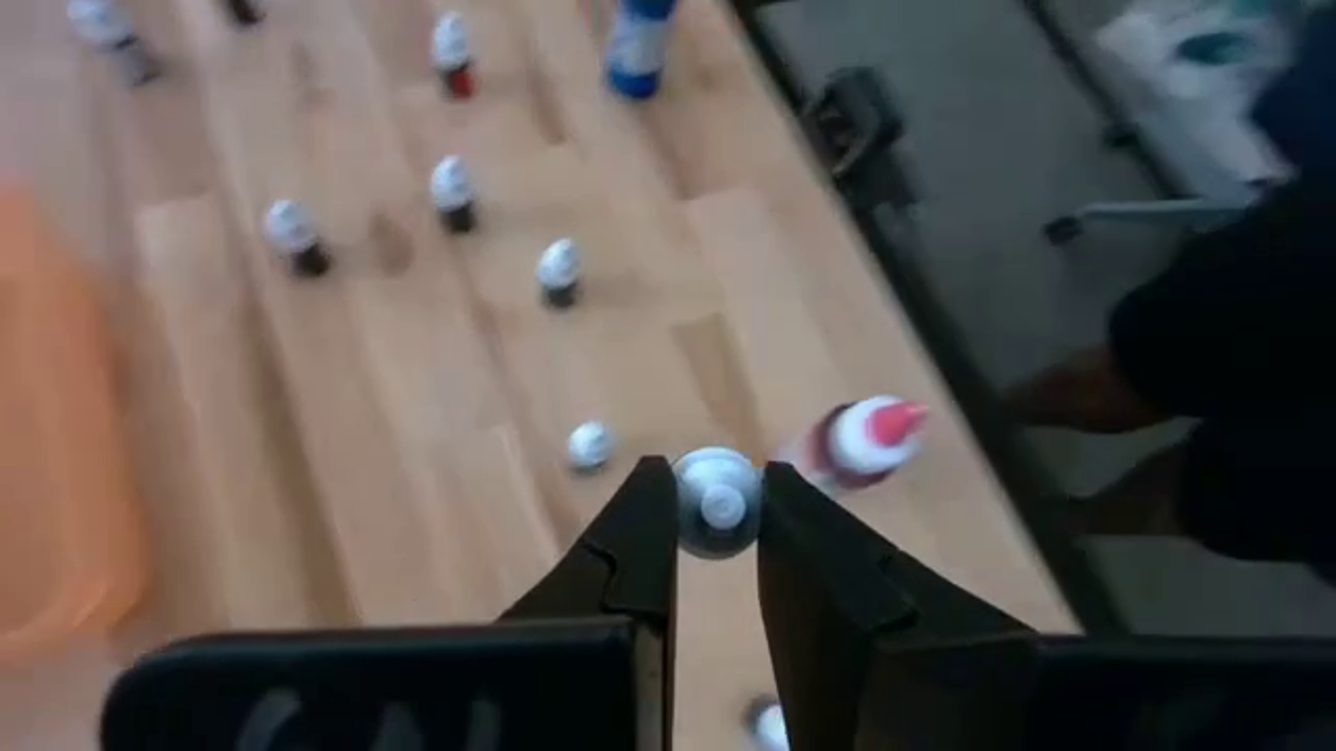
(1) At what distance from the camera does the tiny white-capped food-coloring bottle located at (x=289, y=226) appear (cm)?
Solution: 30.2 centimeters.
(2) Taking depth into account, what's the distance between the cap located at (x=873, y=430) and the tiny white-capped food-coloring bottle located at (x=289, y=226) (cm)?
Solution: 26.7 centimeters.
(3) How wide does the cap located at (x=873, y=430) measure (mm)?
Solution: 33 millimeters.
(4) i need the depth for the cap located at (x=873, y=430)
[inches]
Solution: 9.8 inches.
